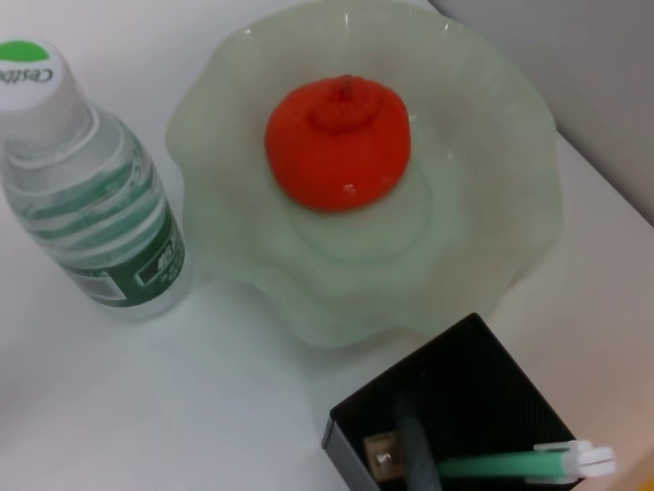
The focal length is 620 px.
**Quick one: depth of pixel (107, 401) in centimeters? Reply in plain English.**
33 cm.

**i need the depth for pixel (202, 174)
Answer in centimeters. Reply in plain English.**
About 34 cm.

**Give me the depth of pixel (234, 189). Answer in centimeters. Reply in plain English.**
Looks like 36 cm.

**I want to know how far pixel (602, 269) is from the camera. Answer in centimeters. Reply in plain English.**
Depth: 38 cm.

**Find the depth of pixel (44, 144). Answer in centimeters. Reply in plain English.**
I'd say 21 cm.

